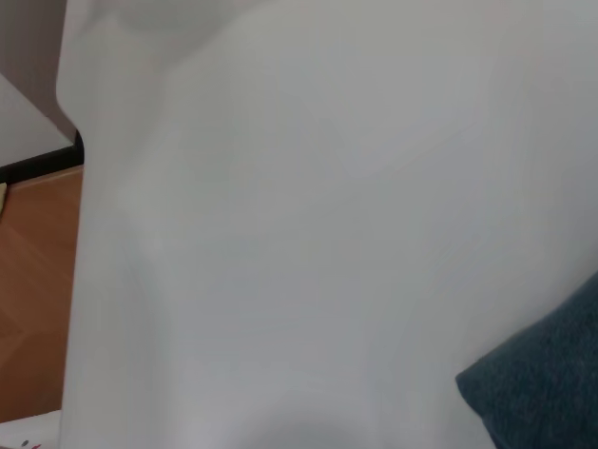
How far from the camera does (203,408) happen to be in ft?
0.79

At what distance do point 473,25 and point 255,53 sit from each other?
117mm

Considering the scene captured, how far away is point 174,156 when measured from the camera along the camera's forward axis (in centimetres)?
30.6

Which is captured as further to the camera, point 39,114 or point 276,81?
point 39,114

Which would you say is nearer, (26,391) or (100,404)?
(100,404)

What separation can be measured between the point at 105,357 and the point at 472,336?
16.1cm

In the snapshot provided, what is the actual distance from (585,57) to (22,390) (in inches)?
47.00

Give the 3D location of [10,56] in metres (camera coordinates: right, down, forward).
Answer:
(-0.574, -0.335, 1.167)

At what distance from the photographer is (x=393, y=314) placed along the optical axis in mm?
236

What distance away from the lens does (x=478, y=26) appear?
28.9 centimetres

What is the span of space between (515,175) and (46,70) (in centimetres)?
125.0

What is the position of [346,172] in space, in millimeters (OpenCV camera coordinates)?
(23, -25, 273)

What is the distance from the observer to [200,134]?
30.8cm

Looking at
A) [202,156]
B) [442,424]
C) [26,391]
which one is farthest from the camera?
[26,391]

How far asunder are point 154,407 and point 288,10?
22.4cm

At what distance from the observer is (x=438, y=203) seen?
9.95 inches

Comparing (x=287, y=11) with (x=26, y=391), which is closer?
(x=287, y=11)

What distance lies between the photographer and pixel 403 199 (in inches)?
10.17

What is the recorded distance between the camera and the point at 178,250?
279 mm

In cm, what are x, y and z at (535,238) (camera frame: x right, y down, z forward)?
(9.6, 0.6, 23.4)

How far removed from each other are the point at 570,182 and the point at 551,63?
0.06 metres

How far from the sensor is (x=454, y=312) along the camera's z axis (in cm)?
23.0

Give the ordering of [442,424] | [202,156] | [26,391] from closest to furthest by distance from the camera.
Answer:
[442,424] < [202,156] < [26,391]
